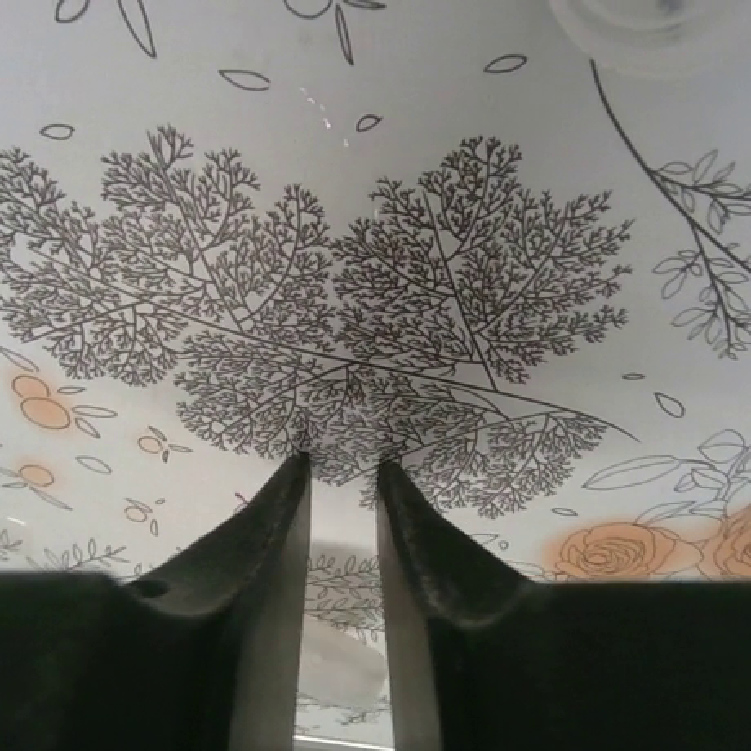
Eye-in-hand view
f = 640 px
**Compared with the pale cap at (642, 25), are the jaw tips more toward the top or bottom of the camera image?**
Bottom.

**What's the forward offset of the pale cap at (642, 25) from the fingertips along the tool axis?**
1.2 cm.

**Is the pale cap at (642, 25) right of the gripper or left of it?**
Right.

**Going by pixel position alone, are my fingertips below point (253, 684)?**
No.

